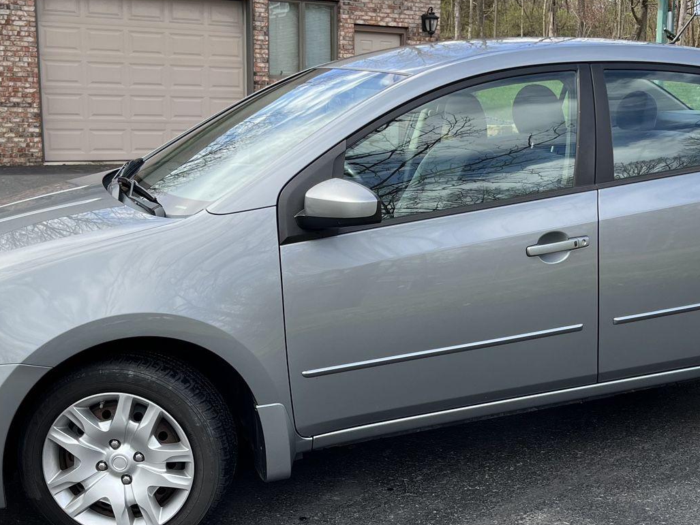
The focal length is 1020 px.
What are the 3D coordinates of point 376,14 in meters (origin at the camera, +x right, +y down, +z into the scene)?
(0.48, -4.44, 18.35)

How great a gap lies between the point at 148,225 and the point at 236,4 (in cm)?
1428

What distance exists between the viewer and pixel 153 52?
1647cm

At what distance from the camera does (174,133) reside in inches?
652

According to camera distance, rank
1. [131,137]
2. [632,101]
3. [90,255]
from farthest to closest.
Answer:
[131,137], [632,101], [90,255]

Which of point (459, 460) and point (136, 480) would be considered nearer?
point (136, 480)

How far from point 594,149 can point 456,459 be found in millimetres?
1406

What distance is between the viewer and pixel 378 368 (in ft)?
12.0

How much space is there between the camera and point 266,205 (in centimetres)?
357

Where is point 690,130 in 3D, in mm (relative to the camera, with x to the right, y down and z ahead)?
(1429, -554, 4231)

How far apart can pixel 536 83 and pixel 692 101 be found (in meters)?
0.74

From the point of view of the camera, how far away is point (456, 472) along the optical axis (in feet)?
13.6

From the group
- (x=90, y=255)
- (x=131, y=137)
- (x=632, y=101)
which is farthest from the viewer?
(x=131, y=137)

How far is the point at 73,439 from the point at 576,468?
2.00m

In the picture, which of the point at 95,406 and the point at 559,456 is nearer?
the point at 95,406

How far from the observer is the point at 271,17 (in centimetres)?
1736

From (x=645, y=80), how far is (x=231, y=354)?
208 centimetres

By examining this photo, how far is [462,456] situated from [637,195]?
1.31m

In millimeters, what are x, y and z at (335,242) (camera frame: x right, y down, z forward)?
(-49, -71, 3577)

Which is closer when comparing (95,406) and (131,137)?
(95,406)

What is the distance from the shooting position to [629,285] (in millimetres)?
3984

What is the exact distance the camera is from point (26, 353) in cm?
329

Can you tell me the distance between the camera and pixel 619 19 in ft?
126
